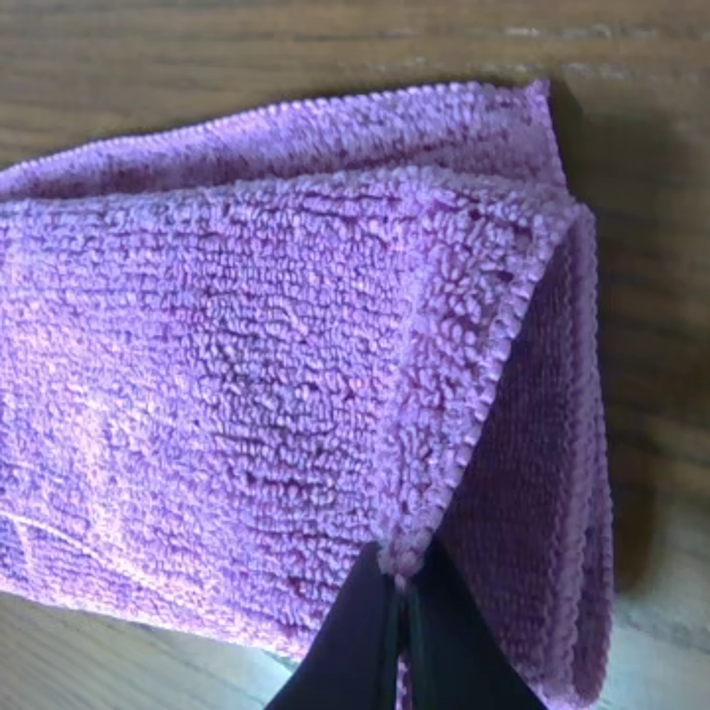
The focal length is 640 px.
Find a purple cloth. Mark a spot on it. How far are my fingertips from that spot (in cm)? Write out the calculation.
Where the fingertips would meet: pixel (393, 587), depth: about 9.5 cm
Purple cloth: pixel (192, 355), depth: about 12.9 cm
Ahead = object depth - fingertip depth = 12.9 - 9.5 = 3.4 cm
Right of the fingertips: about -4.0 cm
Down from the fingertips: about -3.4 cm
Distance = sqrt(ahead^2 + right^2 + down^2) = sqrt(3.4^2 + (-4.0)^2 + (-3.4)^2) = 6.3 cm
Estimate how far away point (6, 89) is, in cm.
18.7
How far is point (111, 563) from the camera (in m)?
0.155
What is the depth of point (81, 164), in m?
0.167
